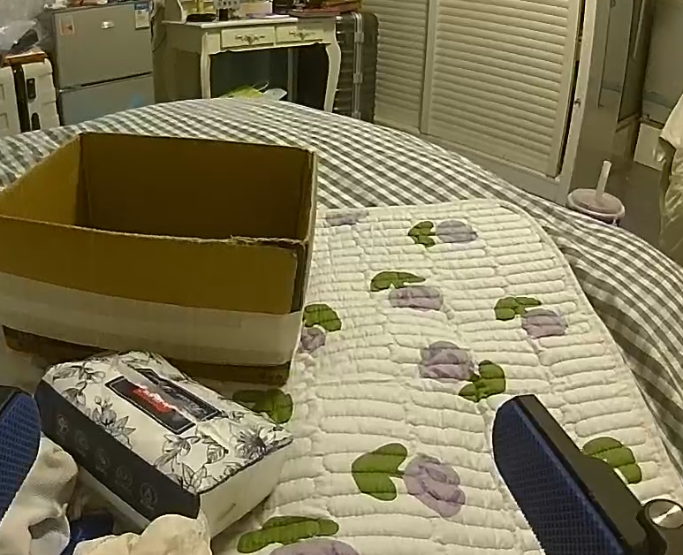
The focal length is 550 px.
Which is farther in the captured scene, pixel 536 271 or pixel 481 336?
pixel 536 271

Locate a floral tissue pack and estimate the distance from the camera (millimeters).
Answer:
(164, 438), 231 millimeters

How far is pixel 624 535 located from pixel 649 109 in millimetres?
3472

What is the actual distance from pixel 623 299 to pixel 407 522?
0.992 feet

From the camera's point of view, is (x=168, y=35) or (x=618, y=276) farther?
(x=168, y=35)

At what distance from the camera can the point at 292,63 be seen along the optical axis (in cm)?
262.3

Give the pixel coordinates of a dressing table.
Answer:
(261, 41)

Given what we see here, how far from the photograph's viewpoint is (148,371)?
27.8 cm

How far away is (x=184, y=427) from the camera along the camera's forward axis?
0.24 m

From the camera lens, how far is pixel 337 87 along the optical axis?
2.61m

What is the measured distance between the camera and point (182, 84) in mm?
2137

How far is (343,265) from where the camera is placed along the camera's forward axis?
0.51 metres

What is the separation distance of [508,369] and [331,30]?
91.87 inches

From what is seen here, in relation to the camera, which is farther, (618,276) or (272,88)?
(272,88)

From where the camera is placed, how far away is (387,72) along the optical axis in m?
2.78

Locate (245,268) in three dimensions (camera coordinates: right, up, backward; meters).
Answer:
(-0.056, 0.005, -0.315)

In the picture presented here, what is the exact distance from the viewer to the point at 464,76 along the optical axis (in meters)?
2.46

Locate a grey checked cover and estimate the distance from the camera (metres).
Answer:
(668, 279), 0.473 metres

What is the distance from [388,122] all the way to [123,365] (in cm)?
280.0

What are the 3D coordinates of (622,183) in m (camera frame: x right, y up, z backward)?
(1.536, 0.472, -2.642)
